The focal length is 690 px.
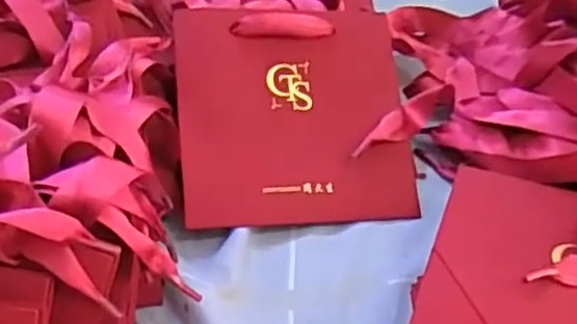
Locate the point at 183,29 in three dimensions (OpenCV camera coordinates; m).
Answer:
(-0.065, -0.082, 0.432)

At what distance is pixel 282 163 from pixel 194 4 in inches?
4.82

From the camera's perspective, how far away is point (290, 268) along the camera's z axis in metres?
0.39

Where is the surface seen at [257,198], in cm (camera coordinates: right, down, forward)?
(-1.9, 2.2, 40.8)

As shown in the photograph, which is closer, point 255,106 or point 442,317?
point 442,317

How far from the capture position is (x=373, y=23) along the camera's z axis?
47.4cm

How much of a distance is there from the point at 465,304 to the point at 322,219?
0.362 feet

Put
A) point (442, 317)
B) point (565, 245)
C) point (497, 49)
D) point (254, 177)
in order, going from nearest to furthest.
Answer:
point (442, 317), point (565, 245), point (254, 177), point (497, 49)

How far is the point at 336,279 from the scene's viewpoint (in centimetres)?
38.3

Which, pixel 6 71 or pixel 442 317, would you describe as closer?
pixel 442 317

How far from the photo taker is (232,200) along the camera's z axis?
40.3 cm

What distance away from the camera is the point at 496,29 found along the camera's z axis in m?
0.49

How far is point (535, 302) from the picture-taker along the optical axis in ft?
1.08

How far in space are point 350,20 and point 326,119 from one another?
76 millimetres

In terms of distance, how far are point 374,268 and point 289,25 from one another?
166mm

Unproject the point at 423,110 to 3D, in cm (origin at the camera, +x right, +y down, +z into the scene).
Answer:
(8.6, -3.2, 45.9)

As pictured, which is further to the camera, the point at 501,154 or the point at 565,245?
the point at 501,154

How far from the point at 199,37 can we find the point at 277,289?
0.16 metres

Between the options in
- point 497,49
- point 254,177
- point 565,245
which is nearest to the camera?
point 565,245

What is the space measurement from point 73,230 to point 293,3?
27.2 centimetres

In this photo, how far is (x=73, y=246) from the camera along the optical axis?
263 mm

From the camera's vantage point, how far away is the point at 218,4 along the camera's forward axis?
45.5 cm

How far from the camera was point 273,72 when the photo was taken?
0.44 meters
